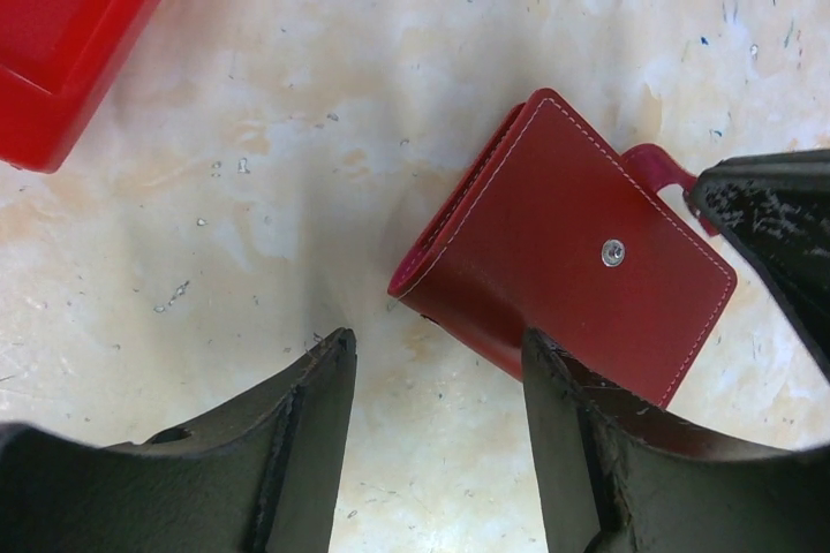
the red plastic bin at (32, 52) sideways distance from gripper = 71 mm left
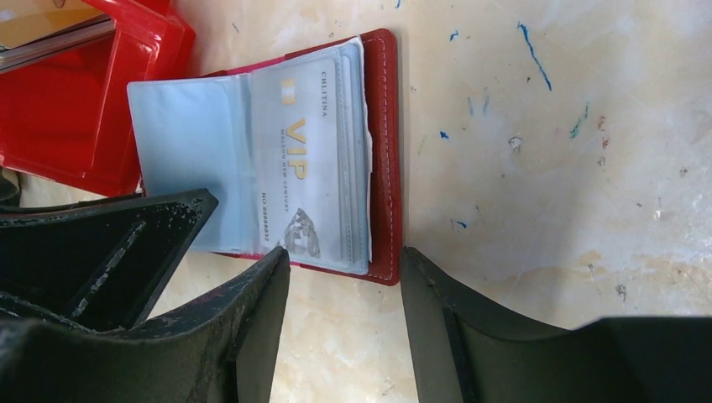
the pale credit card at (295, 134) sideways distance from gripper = 24 mm left
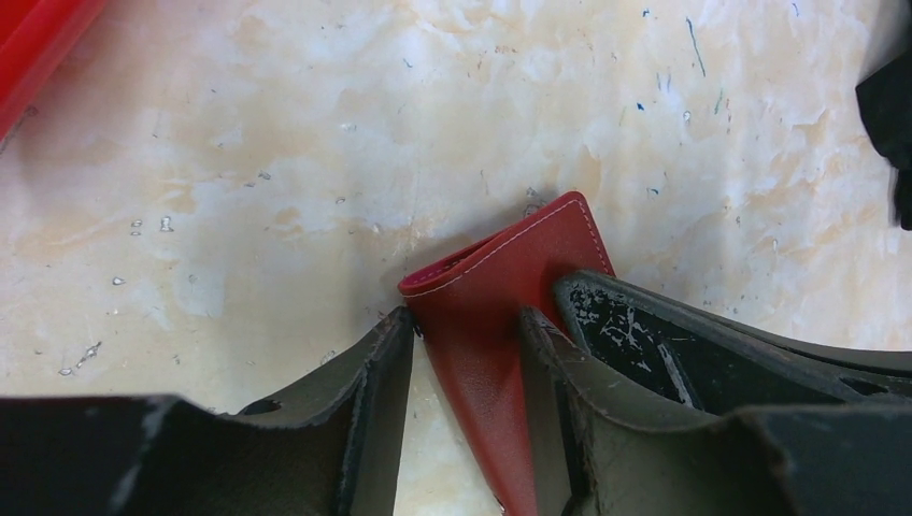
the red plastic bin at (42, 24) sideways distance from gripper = 78 mm left
